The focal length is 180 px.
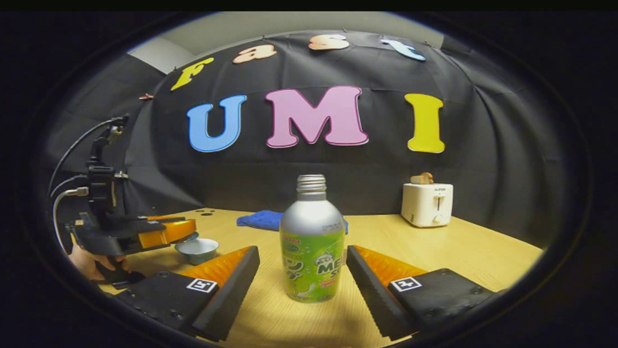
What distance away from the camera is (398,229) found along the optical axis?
45.8 centimetres

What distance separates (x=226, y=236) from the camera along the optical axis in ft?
1.36

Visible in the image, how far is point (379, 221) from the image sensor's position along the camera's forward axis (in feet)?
1.81

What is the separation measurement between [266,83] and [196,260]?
726mm

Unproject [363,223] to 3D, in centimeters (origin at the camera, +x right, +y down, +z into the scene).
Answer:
(18.5, 18.7, 54.8)

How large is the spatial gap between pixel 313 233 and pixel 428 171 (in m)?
0.63

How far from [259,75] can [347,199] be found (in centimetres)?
69.6

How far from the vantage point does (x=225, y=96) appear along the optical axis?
2.137 ft

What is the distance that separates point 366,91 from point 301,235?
64.2 cm

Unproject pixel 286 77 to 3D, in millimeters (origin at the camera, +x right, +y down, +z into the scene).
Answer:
(-89, -454, 617)

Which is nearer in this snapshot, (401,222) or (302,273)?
(302,273)

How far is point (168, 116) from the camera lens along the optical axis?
0.67 meters

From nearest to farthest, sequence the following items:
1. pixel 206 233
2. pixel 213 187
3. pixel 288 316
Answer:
pixel 288 316 < pixel 206 233 < pixel 213 187

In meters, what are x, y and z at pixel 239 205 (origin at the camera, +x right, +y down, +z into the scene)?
(-0.305, 0.156, 0.709)

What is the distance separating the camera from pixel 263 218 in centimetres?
55.0

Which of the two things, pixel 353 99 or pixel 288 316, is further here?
pixel 353 99

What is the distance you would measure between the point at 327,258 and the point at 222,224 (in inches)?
19.72

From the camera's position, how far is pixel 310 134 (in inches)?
24.42

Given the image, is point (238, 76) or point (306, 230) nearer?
point (306, 230)

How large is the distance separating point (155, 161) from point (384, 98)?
42.78 inches

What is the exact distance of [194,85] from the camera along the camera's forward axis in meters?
0.65

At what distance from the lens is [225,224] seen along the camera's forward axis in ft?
1.75

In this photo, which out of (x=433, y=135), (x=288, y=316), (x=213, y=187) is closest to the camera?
(x=288, y=316)
